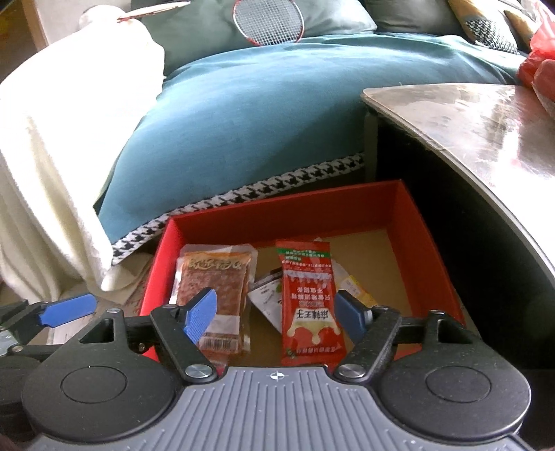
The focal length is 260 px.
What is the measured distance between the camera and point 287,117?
269 millimetres

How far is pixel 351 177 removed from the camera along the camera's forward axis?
33.6cm

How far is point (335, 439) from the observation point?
36mm

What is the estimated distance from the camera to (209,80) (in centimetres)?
40.7

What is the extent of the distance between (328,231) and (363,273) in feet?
0.224

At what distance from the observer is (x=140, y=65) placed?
15.68 inches

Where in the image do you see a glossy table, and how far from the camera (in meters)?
[486,128], 0.182 meters

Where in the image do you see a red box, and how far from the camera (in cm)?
(426, 243), 20.7 cm

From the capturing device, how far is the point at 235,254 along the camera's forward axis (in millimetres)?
269

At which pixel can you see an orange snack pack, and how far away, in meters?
(218, 277), 0.250 meters

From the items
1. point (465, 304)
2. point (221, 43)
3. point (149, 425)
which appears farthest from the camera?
point (221, 43)

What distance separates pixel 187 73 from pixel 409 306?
2.058 feet

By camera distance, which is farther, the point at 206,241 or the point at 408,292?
the point at 206,241

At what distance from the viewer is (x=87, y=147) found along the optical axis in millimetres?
246

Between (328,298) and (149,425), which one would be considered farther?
(328,298)

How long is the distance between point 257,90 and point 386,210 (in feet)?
0.697

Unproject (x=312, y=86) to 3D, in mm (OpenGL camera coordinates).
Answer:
(42, 178, -274)

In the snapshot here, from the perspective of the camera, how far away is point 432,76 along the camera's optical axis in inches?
11.16

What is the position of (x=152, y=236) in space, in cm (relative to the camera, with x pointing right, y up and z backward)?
(-15.9, -0.3, -30.5)

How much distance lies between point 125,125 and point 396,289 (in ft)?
1.419

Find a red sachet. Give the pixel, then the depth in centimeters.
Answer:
[307,301], 23.3 centimeters
